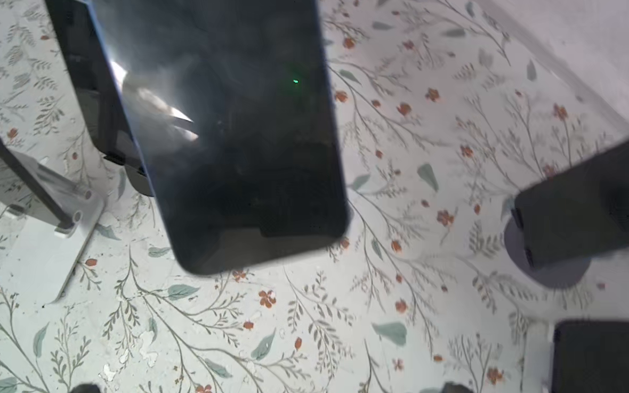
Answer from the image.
depth at point [206, 96] (centimetres) = 12
straight-line distance point [359, 231] to point [206, 96] (centimetres) = 28
point [359, 231] distance from lens (centimetres) = 38
nearer item, point [111, 5] vs point [305, 272] = point [111, 5]
range to point [142, 219] (centimetres) = 35
camera range to point [401, 296] (centimetres) = 36
point [69, 229] depth (from camera) (centimetres) = 31
distance between point [69, 229] and point [111, 5] (centimetres) = 28
